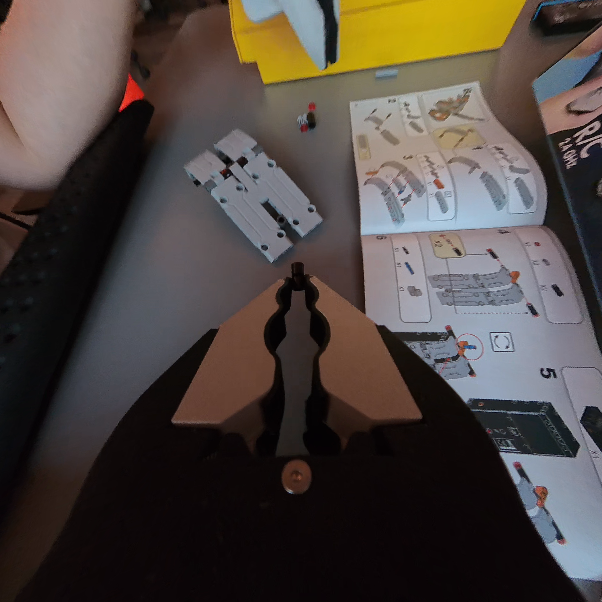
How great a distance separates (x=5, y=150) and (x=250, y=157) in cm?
24.8

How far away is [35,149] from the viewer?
0.817ft

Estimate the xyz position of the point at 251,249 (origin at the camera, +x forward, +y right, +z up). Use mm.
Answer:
(208, -41, 42)

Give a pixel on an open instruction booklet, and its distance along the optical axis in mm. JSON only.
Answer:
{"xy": [456, 228], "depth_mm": 185}

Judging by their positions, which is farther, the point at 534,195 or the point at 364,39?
the point at 364,39

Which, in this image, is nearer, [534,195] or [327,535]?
[327,535]

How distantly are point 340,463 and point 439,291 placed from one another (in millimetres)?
141

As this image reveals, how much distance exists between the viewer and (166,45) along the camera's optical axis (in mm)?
2153

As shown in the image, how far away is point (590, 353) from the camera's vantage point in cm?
13.7

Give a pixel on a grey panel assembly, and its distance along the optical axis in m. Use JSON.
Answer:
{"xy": [254, 198], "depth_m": 0.196}

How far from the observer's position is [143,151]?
0.964 ft

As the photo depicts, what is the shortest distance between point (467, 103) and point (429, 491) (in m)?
0.323

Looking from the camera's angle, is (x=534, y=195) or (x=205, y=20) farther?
(x=205, y=20)

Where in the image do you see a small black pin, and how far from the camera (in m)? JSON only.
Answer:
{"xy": [297, 269], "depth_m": 0.146}

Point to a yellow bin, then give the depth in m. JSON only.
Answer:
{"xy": [391, 32], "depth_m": 0.260}

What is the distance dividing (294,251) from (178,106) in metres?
0.285

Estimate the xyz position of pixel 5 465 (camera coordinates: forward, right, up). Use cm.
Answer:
(15.0, -17.6, -9.8)

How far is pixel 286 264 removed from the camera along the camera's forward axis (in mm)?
197

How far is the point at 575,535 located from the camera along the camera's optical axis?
11.1cm

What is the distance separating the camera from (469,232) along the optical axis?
17.8cm

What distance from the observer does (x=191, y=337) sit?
0.183m

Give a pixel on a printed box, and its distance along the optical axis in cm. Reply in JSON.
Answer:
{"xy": [573, 97], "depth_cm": 16.0}
